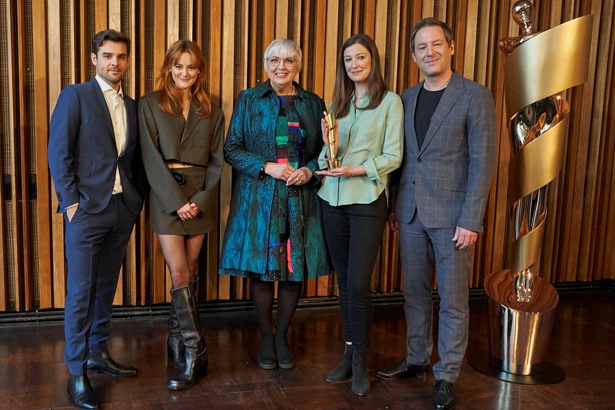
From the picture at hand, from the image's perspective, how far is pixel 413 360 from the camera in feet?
11.3

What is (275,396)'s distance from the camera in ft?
10.5

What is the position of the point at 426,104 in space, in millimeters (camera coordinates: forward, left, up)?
(3136, -633, 531)

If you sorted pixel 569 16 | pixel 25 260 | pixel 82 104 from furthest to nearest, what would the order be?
pixel 569 16
pixel 25 260
pixel 82 104

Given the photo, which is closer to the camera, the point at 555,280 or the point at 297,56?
the point at 297,56

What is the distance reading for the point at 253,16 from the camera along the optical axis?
14.3 feet

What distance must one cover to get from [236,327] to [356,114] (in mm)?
1945

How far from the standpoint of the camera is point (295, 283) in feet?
11.6

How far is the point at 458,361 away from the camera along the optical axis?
3179mm

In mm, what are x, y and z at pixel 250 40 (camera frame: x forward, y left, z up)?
(4416, 426, 1221)

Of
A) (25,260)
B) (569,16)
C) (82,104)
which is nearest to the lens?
(82,104)

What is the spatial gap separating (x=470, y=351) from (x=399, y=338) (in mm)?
489

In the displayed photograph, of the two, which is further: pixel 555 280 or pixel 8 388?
pixel 555 280

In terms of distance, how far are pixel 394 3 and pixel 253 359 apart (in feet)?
9.60

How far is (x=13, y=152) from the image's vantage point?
4.08m

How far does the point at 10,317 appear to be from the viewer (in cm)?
422

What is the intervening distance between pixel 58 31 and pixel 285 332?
8.25ft

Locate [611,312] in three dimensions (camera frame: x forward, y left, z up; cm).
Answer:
(489, -252, -89)

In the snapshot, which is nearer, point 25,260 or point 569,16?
point 25,260

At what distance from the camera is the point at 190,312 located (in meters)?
3.35

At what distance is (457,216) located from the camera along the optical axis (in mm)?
3071

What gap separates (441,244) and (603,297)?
3.06 meters

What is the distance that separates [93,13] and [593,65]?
416cm
